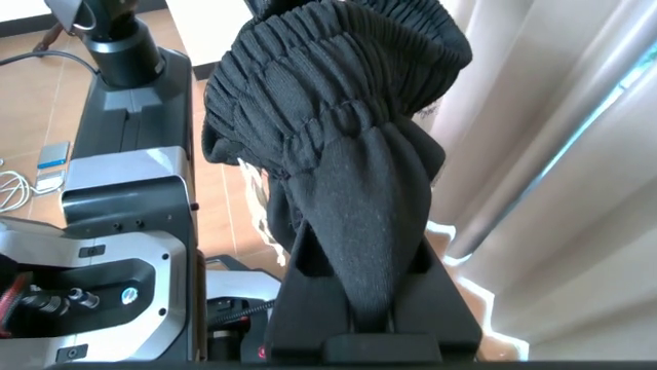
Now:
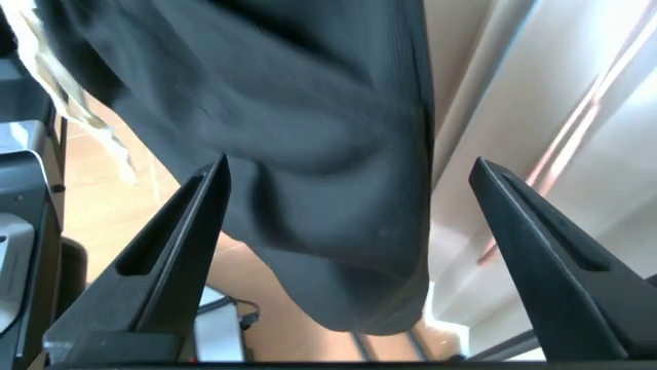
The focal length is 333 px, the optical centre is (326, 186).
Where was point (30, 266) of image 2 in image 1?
[186, 281]
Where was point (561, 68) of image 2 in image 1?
out of view
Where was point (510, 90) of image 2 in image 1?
[615, 119]
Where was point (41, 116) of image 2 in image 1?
[181, 142]
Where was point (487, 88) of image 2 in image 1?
[586, 114]
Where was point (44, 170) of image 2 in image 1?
[187, 192]
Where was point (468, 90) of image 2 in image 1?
[563, 113]
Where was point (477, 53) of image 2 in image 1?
[580, 78]
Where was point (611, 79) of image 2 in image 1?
out of view
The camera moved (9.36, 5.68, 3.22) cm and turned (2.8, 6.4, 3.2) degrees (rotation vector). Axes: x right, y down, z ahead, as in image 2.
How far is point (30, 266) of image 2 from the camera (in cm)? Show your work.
Match in image 1: (186, 281)
Lens distortion: too large to triangulate
Estimated depth ≈ 31.4 cm
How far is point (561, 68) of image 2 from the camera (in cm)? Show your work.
Match in image 1: out of view, so can't triangulate
Estimated depth ≈ 48.2 cm
